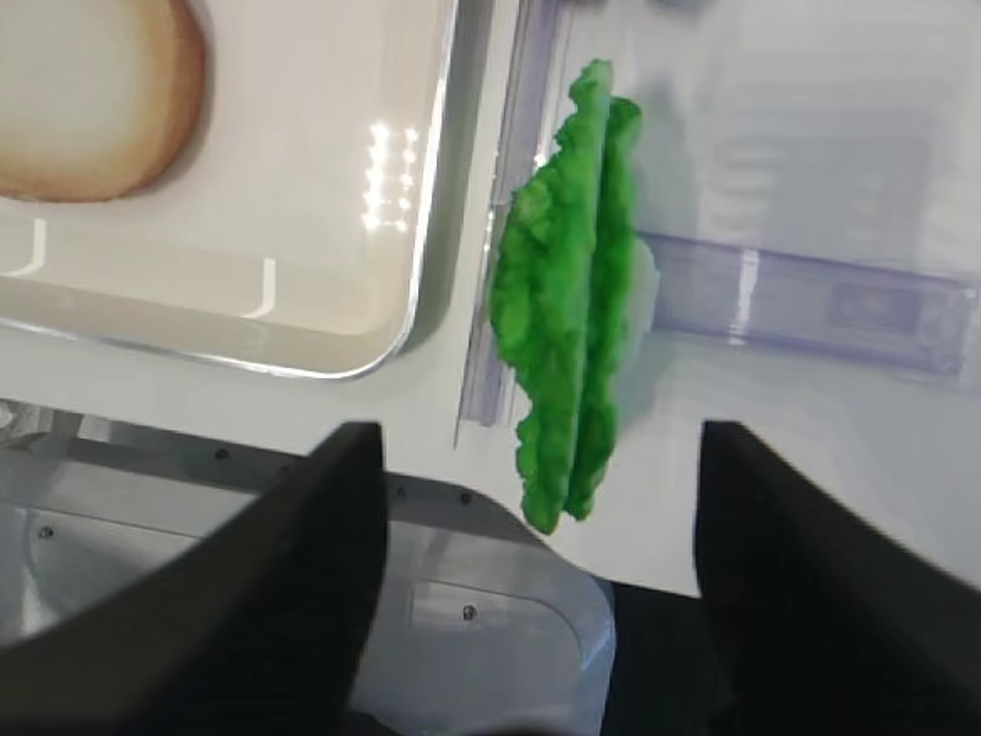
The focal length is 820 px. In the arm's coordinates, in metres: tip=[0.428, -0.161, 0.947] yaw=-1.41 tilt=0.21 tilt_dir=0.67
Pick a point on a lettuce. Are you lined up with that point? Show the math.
Lettuce: pixel (570, 308)
Where the gripper would land: (559, 393)
Error right in the picture ≈ 0.002 m
Error up in the picture ≈ 0.017 m
Picture right, in the arm's axes = (cos(yaw), sin(yaw)) = (cos(-1.41), sin(-1.41)) = (0.160, -0.987)
Picture up, in the arm's axes = (-sin(yaw), cos(yaw)) = (0.987, 0.160)
Move = error right × picture right + error up × picture up = 0.002 × (0.160, -0.987) + 0.017 × (0.987, 0.160) = (0.017, 0.001) m
New position = tip + move = (0.428, -0.161) + (0.017, 0.001) = (0.445, -0.160) m
Distance to move = √(0.017² + 0.001²) = 0.017 m
Lined up (within 0.02 m)? 0.017 < 0.02, so yes
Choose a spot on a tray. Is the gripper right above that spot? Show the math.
Tray: pixel (336, 182)
Where the gripper would land: (559, 393)
Error right in the picture ≈ -0.089 m
Error up in the picture ≈ 0.035 m
Picture right, in the arm's axes = (cos(yaw), sin(yaw)) = (cos(-1.41), sin(-1.41)) = (0.160, -0.987)
Picture up, in the arm's axes = (-sin(yaw), cos(yaw)) = (0.987, 0.160)
Move = error right × picture right + error up × picture up = -0.089 × (0.160, -0.987) + 0.035 × (0.987, 0.160) = (0.020, 0.093) m
New position = tip + move = (0.428, -0.161) + (0.020, 0.093) = (0.448, -0.068) m
Distance to move = √(0.020² + 0.093²) = 0.095 m
Lined up (within 0.02 m)? 0.095 ≥ 0.02, so no
